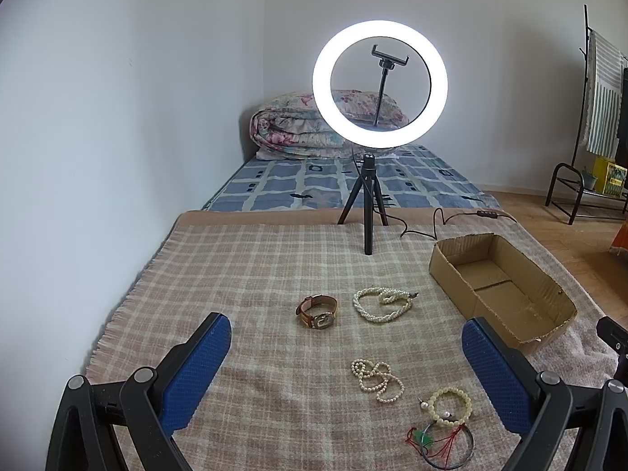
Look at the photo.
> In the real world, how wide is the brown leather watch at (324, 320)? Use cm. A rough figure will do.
roughly 6 cm
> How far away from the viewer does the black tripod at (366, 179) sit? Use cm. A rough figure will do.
roughly 57 cm
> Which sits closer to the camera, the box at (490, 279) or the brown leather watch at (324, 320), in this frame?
the brown leather watch
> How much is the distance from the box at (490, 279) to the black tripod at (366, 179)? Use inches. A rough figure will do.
roughly 13 in
